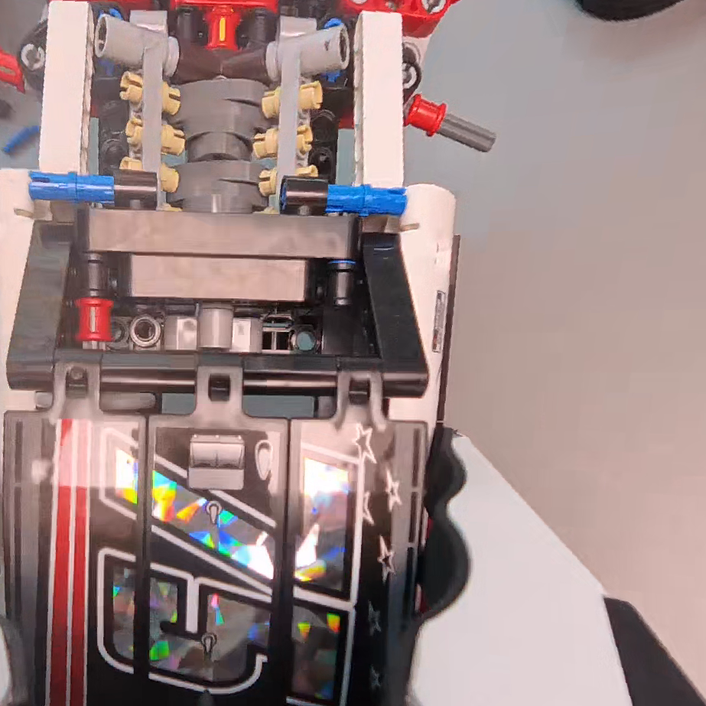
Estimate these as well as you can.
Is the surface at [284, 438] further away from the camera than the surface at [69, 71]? no
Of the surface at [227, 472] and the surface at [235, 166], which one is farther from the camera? surface at [235, 166]
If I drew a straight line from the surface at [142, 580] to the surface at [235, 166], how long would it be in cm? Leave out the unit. 8.2
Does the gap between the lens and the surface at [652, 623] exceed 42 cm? no
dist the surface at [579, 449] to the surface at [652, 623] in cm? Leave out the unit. 5.0
